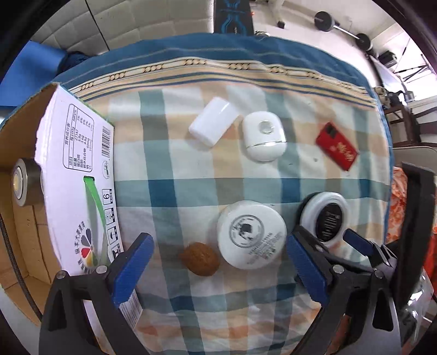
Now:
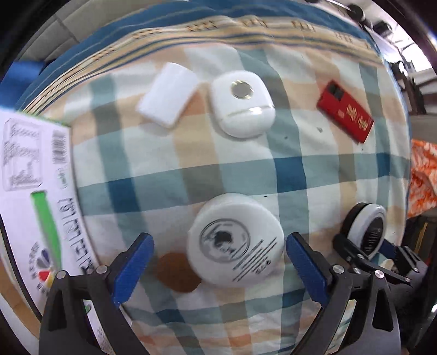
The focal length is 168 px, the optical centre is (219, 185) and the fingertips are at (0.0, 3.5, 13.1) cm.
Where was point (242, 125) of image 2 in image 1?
[262, 152]
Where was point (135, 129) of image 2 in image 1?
[181, 142]
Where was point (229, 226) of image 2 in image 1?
[251, 220]
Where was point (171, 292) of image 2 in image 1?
[190, 277]
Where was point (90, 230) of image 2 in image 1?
[123, 219]
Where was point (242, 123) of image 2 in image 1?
[262, 151]
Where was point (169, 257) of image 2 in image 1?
[194, 246]
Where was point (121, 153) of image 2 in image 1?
[166, 159]
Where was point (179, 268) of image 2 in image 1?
[200, 256]
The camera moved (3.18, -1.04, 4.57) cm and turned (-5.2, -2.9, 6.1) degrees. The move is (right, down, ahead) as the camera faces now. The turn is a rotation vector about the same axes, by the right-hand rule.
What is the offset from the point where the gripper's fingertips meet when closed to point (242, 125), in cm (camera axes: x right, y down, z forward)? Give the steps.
Same point in image 1: (262, 152)
Lens distortion: small
Corrected for the turn = (262, 152) rotated by (5.2, 2.9, -6.1) degrees = (268, 130)
Disparity in x = 268 - 242 = 26 px
Pixels from centre = 268 - 219 = 49 px
Depth = (focal length * move right - pixels from centre * move ahead) / disparity = (168 * 3.18 - 49 * 4.57) / 26 = (534.24 - 223.93) / 26 = 310.31 / 26 = 11.9 cm
Right of the camera ~ 1.7 cm
Down from the camera ~ -4.5 cm
Offset = (right, down, depth) - fingertips = (1.7, -4.5, 11.9) - (0.0, 3.5, 13.1) = (1.7, -8.0, -1.2) cm
Is that point where the fingertips would close? no
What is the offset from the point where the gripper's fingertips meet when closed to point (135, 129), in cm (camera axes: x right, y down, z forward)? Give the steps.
Same point in image 1: (181, 142)
Lens distortion: too large to triangulate
Depth ~ 12.0 cm
Right of the camera ~ -6.9 cm
Down from the camera ~ -4.6 cm
Offset = (right, down, depth) - fingertips = (-6.9, -4.6, 12.0) - (0.0, 3.5, 13.1) = (-6.9, -8.1, -1.1) cm
Is that point where the fingertips would close? no
